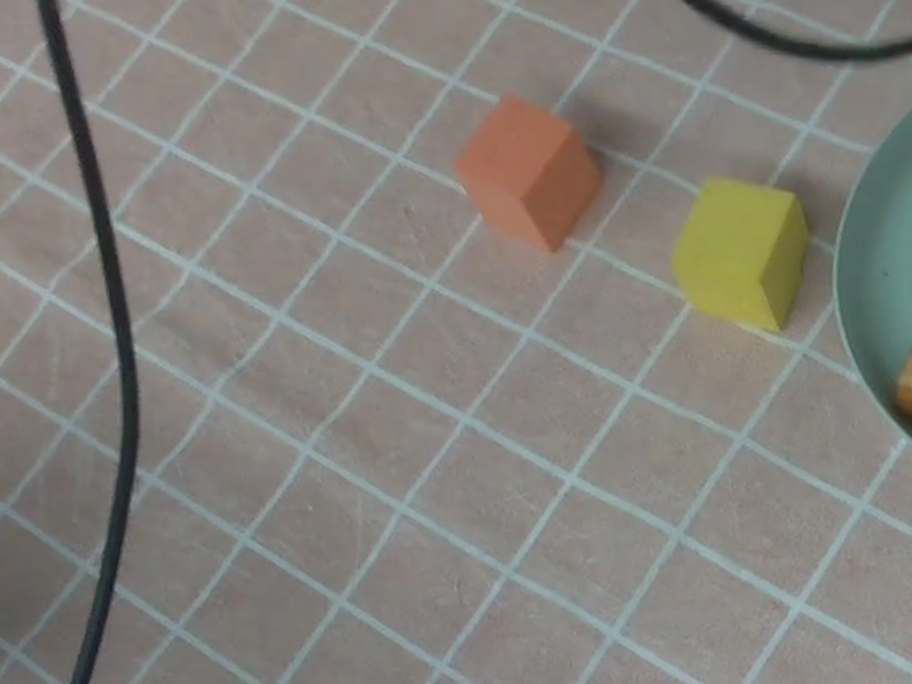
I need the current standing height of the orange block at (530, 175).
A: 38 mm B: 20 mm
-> A: 38 mm
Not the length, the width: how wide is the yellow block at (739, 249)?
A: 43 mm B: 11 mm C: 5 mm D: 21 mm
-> A: 43 mm
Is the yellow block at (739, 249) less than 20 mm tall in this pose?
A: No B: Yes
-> A: No
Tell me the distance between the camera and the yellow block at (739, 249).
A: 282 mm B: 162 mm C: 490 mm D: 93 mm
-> C: 490 mm
